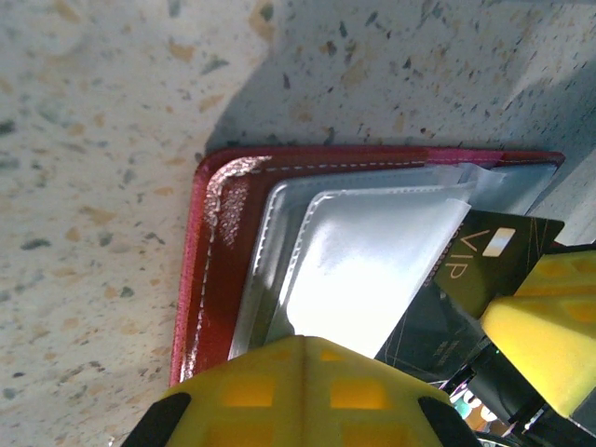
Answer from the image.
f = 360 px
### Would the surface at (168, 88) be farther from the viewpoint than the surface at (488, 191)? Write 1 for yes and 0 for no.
0

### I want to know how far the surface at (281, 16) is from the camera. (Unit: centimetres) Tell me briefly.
5 centimetres or so.

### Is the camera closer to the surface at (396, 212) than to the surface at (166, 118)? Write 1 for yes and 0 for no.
0

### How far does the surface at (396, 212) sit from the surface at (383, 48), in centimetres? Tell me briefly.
My estimate is 4 centimetres.

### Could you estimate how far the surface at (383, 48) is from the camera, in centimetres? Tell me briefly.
6 centimetres from the camera.

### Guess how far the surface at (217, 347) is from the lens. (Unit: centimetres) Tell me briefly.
The depth is 8 centimetres.

